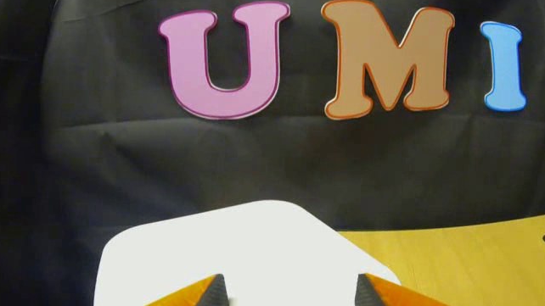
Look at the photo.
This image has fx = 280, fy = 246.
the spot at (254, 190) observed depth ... 68 cm
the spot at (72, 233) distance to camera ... 68 cm
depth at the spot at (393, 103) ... 56 cm
